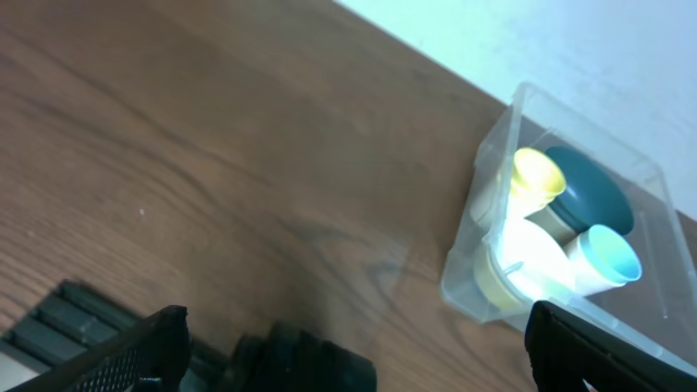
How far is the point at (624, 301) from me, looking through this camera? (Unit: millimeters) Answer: 467
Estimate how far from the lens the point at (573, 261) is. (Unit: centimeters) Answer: 44.3
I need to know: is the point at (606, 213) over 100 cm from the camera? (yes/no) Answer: no
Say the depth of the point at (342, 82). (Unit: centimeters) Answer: 62.0
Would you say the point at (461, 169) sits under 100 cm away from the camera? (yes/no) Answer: yes
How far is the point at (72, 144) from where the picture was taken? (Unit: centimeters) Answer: 37.8
